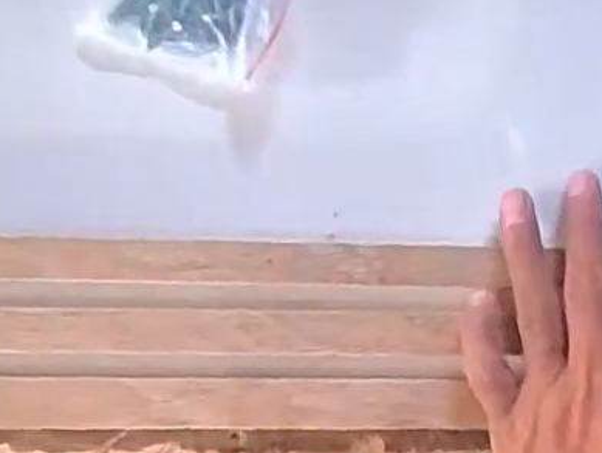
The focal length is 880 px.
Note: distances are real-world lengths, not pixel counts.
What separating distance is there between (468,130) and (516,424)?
0.131 m

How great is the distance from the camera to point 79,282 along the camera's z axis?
366 millimetres

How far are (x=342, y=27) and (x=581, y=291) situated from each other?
15.1cm

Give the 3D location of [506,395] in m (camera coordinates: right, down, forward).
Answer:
(0.083, 0.068, 0.353)

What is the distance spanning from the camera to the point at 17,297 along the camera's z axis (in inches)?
14.47

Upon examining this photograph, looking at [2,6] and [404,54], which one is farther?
[2,6]

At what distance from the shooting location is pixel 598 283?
349 millimetres

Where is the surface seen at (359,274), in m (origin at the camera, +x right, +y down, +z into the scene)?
(0.025, 0.020, 0.368)

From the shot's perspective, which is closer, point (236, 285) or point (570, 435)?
point (570, 435)

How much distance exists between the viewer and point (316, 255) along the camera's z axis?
367mm

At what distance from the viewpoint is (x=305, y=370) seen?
365 mm

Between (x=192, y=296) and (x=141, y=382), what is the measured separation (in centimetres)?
4.2

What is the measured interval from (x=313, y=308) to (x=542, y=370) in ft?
0.315

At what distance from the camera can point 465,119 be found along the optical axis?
0.395 metres

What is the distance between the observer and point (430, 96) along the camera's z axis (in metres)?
0.393

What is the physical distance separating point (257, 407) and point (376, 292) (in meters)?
0.068

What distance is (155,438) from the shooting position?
0.387 m

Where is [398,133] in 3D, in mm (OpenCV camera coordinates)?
(43, -41, 390)

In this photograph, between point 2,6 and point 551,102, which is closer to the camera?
point 551,102

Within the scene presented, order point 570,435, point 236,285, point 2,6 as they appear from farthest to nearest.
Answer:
point 2,6 > point 236,285 > point 570,435

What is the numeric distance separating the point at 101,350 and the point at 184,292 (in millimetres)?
42

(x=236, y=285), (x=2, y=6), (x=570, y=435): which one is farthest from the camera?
(x=2, y=6)

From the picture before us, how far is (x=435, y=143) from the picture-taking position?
15.45 inches
